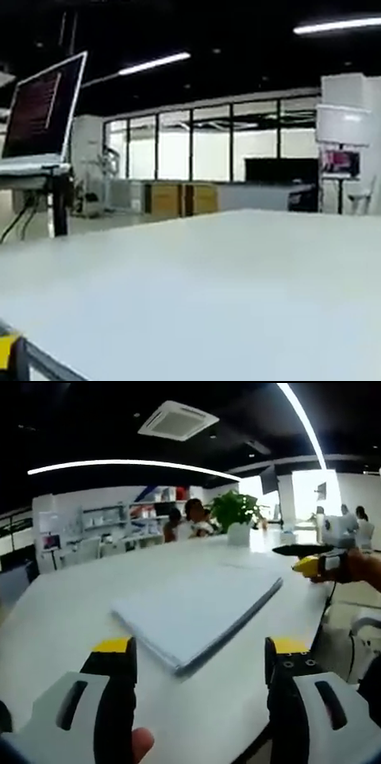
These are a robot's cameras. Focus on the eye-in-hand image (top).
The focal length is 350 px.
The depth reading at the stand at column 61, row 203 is 0.8 metres.
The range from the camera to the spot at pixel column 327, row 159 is 3.1 metres.
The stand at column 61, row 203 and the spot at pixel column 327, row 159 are 2.8 metres apart.
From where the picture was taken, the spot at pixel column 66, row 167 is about 0.7 metres away.
